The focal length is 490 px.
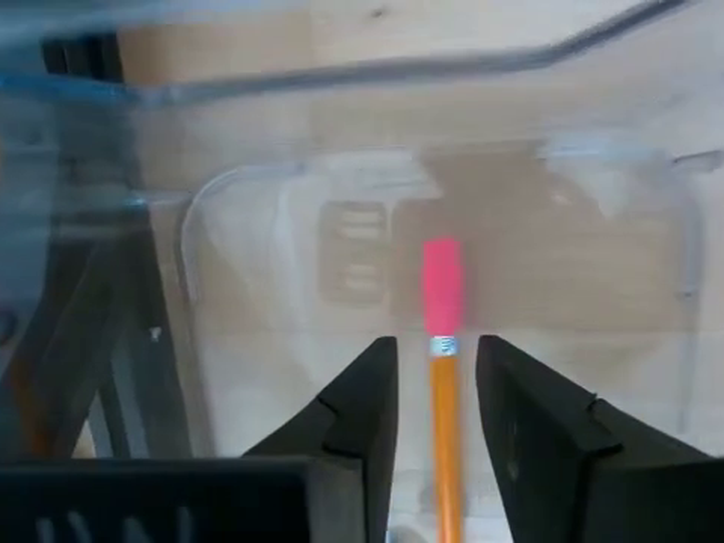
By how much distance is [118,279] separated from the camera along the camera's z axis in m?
0.149

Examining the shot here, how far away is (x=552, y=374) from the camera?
0.082m

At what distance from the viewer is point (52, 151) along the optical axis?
13.6 cm

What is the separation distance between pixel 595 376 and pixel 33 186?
0.163 m

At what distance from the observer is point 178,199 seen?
153mm

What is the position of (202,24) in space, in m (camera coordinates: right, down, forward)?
(-0.044, -0.069, 0.138)

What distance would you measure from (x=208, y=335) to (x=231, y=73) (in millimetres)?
81

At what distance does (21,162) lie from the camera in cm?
13.4

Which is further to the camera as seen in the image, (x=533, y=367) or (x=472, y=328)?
(x=472, y=328)

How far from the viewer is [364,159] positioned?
0.136 meters

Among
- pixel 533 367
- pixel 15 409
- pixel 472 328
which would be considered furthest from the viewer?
pixel 472 328

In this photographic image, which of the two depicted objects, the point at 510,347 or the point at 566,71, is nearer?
the point at 510,347

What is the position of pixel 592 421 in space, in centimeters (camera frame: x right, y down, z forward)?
(3.1, 2.1, 6.5)

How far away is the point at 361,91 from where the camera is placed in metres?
0.132

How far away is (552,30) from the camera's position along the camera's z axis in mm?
118

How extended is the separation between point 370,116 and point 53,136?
0.086 m

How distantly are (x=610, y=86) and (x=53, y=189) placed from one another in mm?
147
